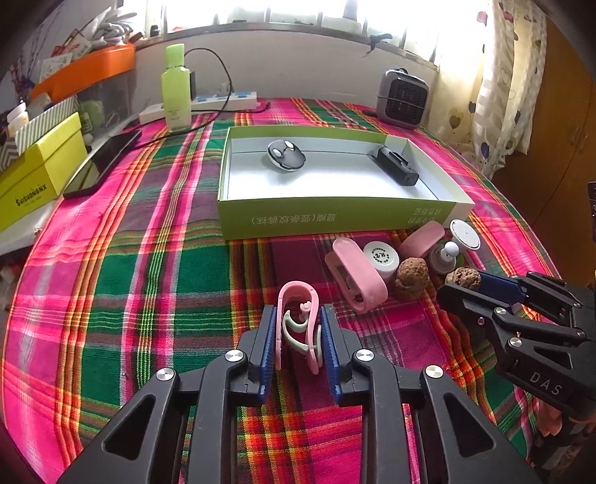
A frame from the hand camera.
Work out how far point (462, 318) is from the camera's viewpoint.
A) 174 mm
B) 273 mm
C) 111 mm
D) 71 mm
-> C
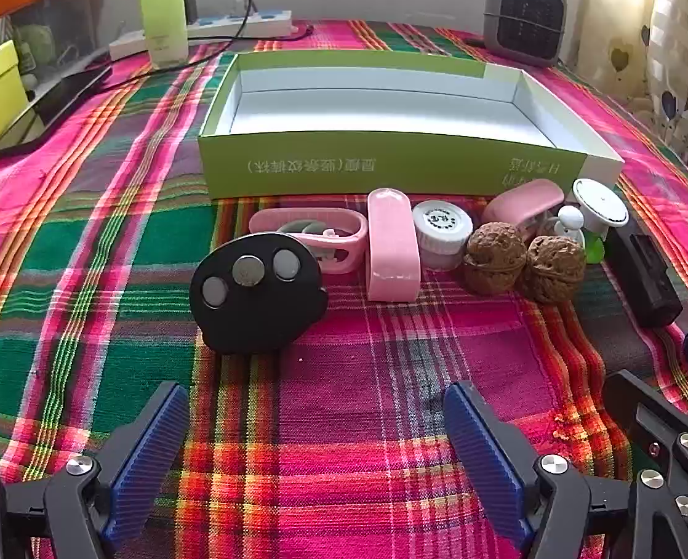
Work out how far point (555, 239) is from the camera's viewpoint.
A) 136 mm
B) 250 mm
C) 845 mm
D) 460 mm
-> A
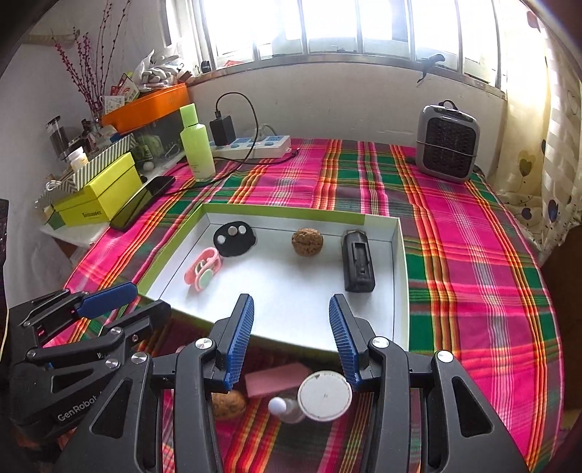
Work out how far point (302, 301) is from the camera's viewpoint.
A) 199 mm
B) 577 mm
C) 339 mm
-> A
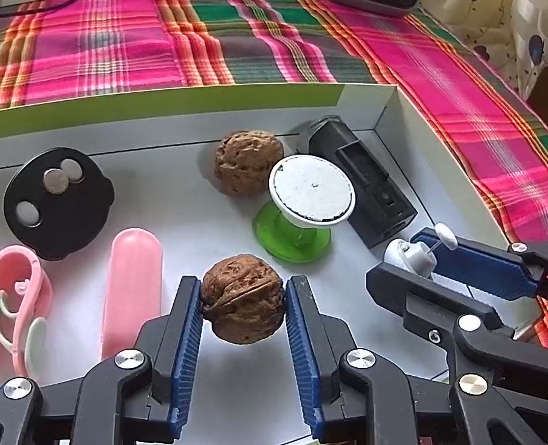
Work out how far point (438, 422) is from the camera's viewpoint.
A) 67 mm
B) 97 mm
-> A
